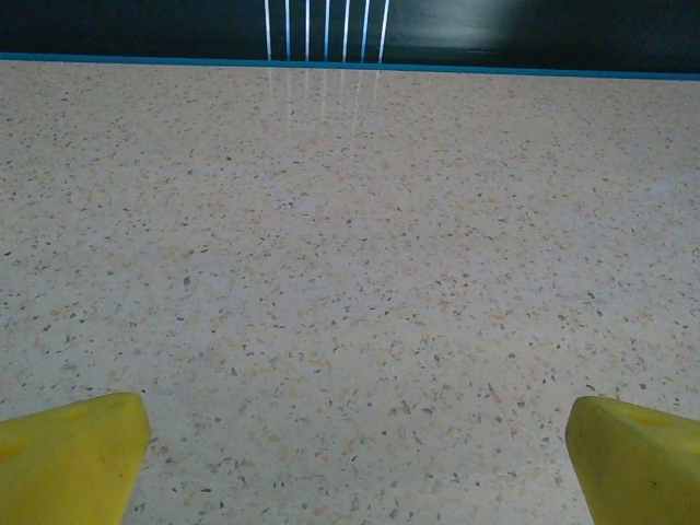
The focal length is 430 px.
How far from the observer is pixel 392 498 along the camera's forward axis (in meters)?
0.153

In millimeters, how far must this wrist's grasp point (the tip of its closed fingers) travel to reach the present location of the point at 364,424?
83

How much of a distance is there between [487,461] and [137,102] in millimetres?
333

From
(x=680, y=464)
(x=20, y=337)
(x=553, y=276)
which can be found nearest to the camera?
(x=680, y=464)

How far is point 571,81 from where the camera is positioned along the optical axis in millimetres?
415

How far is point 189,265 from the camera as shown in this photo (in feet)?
0.715

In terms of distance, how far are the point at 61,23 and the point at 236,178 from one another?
0.883 feet

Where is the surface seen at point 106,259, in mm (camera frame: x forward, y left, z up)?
(216, 124, 1)

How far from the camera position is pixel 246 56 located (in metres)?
0.415

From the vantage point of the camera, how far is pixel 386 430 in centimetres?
17.0

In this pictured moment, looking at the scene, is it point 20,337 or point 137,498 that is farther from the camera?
point 20,337

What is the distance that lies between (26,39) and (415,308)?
1.417 ft

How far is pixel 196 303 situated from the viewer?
0.202 meters

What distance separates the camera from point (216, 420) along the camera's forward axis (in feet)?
0.546

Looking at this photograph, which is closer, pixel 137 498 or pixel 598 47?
pixel 137 498

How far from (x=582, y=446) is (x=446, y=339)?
112 mm

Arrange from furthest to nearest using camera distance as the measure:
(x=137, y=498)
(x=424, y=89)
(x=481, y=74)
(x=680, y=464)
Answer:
1. (x=481, y=74)
2. (x=424, y=89)
3. (x=137, y=498)
4. (x=680, y=464)

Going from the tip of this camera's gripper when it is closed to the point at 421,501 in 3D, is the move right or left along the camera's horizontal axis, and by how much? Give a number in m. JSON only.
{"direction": "right", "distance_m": 0.025}

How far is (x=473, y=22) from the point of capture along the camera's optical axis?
41.5cm

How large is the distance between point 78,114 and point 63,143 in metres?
0.039

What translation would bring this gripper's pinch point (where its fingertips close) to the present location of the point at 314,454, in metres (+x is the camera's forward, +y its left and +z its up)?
(0.068, 0.015, -0.039)

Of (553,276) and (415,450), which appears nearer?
(415,450)

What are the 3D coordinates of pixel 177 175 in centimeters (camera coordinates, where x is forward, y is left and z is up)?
(26.6, 10.8, 5.4)

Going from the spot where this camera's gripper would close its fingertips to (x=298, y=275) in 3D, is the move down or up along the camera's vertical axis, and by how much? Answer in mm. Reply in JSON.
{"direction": "up", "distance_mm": 27}

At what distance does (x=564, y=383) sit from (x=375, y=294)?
95 mm

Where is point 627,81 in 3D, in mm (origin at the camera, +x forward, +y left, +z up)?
(426, -281, 183)

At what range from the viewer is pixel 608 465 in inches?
3.14
